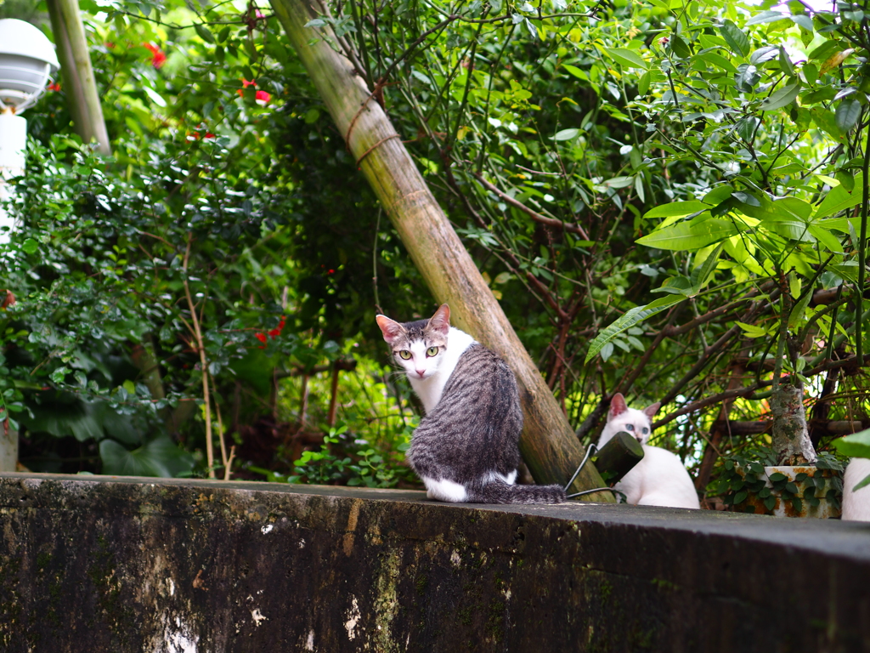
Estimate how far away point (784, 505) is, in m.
1.654
